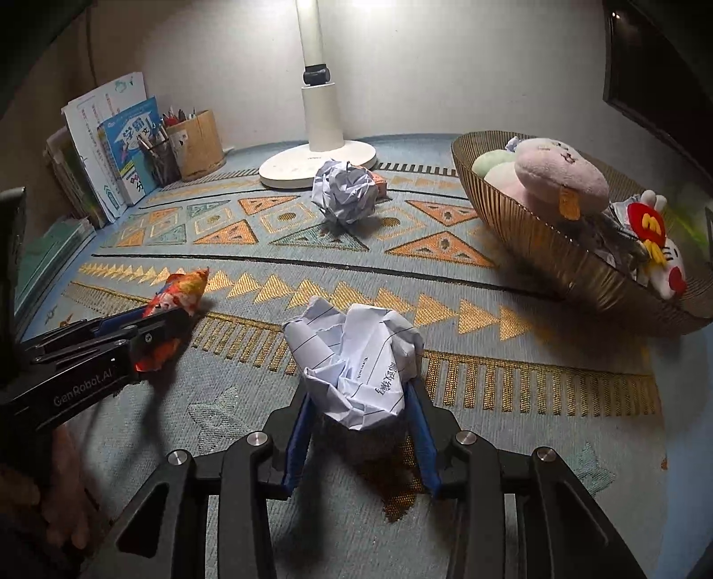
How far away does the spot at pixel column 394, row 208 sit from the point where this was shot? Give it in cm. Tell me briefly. The spot at pixel column 394, row 208 sits about 24.5 cm away.
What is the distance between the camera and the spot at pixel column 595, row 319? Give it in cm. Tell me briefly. Depth: 14.7 cm.
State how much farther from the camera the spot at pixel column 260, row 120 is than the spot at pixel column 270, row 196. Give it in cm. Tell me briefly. Roughly 8.5 cm.
